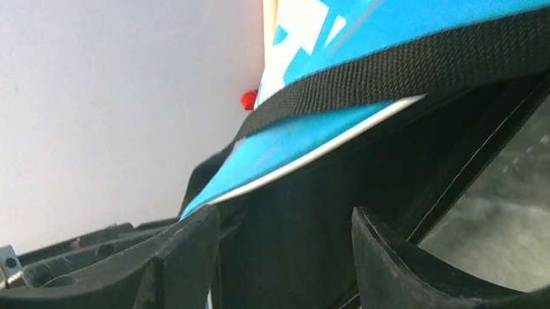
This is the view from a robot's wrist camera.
Q: The black strap at 519,45 sits on which side of the fingers, left or right? Return JSON.
A: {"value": "right"}
